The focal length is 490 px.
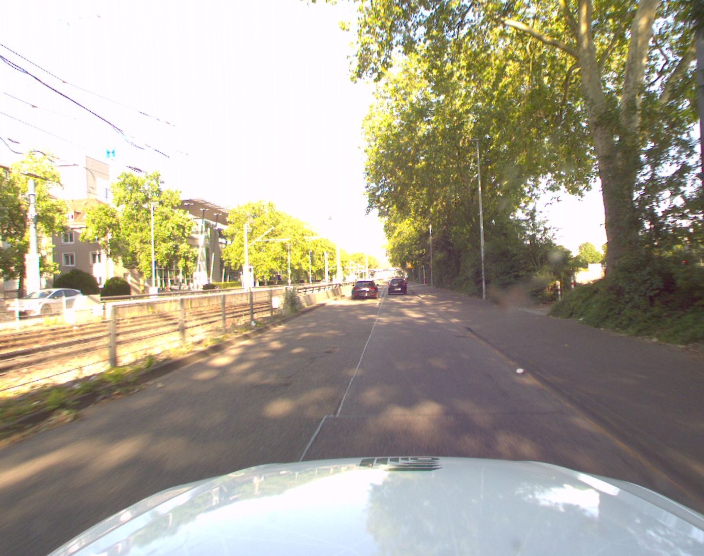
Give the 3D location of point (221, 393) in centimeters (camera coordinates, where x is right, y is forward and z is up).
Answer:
(-173, 682, -155)

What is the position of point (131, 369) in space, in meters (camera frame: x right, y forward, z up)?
(-3.35, 7.84, -1.39)

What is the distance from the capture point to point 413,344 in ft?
37.0

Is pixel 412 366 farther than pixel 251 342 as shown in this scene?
No

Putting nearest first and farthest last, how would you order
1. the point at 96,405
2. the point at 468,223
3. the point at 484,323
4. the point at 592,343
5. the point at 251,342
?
1. the point at 96,405
2. the point at 592,343
3. the point at 251,342
4. the point at 484,323
5. the point at 468,223

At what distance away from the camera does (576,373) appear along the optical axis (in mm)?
6738

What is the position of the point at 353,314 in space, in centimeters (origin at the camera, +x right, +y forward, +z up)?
(17, 2126, -155)

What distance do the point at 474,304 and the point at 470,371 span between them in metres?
16.6

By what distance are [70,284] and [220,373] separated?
54460 mm

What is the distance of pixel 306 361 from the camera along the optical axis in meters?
9.24

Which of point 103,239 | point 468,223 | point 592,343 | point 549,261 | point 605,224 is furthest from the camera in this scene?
point 103,239

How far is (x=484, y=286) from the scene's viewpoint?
25991 mm

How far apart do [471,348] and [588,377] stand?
4.13 metres

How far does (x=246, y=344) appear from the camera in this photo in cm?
1193

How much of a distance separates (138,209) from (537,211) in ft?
187

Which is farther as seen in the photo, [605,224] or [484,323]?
[484,323]

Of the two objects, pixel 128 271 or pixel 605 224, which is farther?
pixel 128 271

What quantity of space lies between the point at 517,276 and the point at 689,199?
11327 mm

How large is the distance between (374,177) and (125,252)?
140 ft

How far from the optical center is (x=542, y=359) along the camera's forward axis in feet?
26.3

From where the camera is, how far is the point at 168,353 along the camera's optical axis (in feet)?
31.8

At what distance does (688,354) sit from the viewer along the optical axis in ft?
24.1

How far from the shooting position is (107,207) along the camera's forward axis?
63.3 metres
